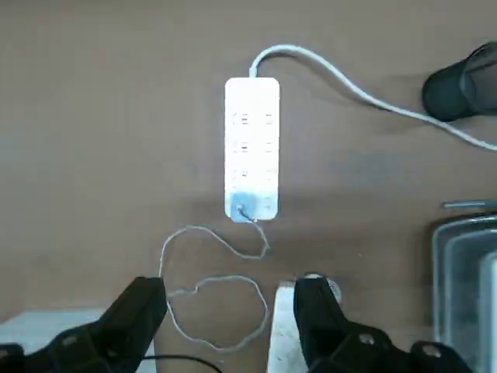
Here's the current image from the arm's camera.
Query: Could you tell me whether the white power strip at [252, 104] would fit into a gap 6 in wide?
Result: yes
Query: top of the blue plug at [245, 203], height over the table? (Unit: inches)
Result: The top of the blue plug at [245, 203] is 0.8 in above the table.
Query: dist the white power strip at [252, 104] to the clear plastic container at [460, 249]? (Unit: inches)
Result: Going straight from the white power strip at [252, 104] to the clear plastic container at [460, 249] covers 13.2 in.
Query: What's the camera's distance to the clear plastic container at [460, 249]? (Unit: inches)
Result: Along the camera's viewing axis, the clear plastic container at [460, 249] is 14.5 in out.
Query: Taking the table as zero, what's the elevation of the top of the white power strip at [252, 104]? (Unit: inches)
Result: The top of the white power strip at [252, 104] is 0.9 in above the table.
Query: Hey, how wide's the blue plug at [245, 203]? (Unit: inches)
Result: For the blue plug at [245, 203], the width is 1.5 in.
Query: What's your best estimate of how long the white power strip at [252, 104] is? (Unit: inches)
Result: The span of the white power strip at [252, 104] along its longest direction is 8.3 in.
